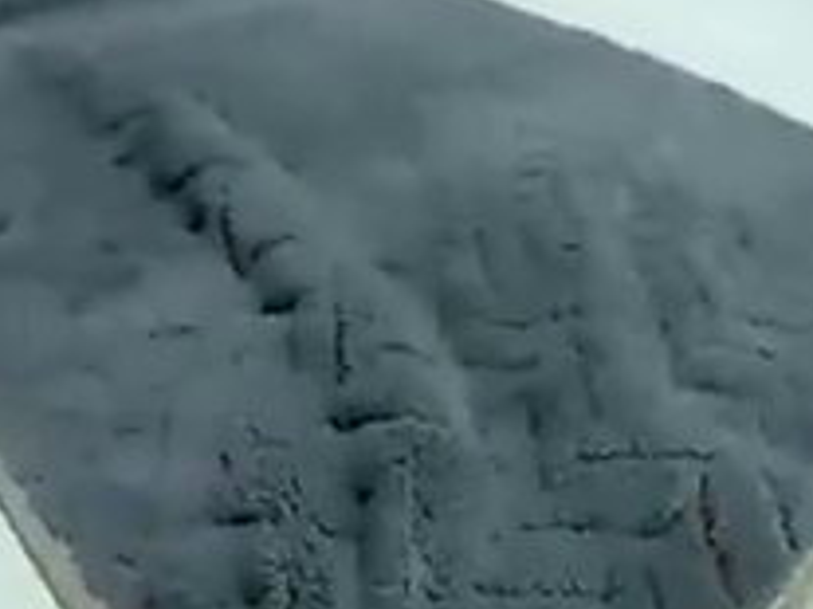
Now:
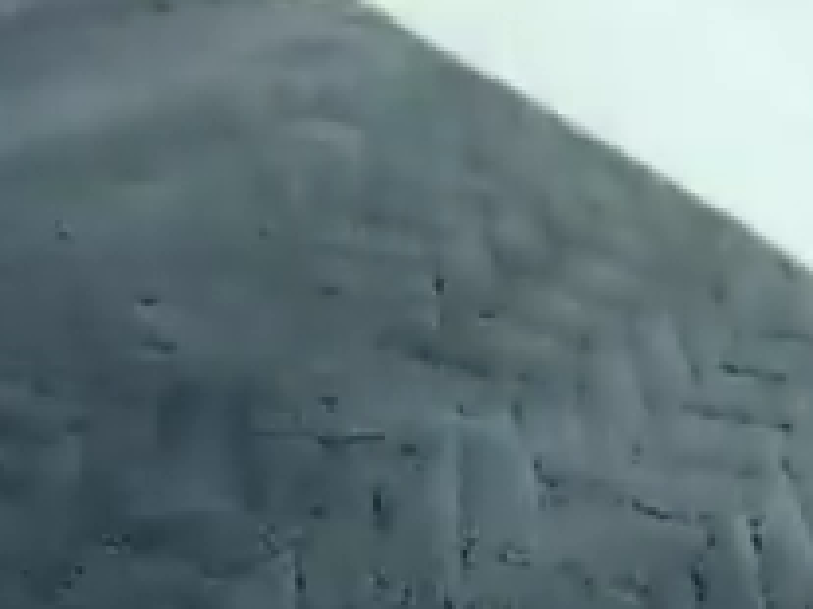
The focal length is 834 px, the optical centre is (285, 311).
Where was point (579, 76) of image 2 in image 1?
[620, 31]
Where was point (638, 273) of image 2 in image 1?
[711, 122]
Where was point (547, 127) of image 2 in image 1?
[620, 55]
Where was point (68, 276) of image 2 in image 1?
[373, 131]
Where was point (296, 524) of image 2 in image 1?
[594, 226]
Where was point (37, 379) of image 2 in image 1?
[392, 177]
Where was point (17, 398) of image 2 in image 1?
[386, 186]
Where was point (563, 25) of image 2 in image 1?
[594, 2]
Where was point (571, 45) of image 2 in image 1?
[605, 14]
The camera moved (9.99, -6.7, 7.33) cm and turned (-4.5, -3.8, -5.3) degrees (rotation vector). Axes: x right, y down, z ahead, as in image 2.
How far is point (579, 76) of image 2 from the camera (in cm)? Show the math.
Match in image 1: (620, 31)
Lens distortion: too large to triangulate
Depth by eye ≈ 28.0 cm
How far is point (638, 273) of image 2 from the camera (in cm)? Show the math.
Match in image 1: (711, 122)
Lens distortion: too large to triangulate
Depth by eye ≈ 18.7 cm
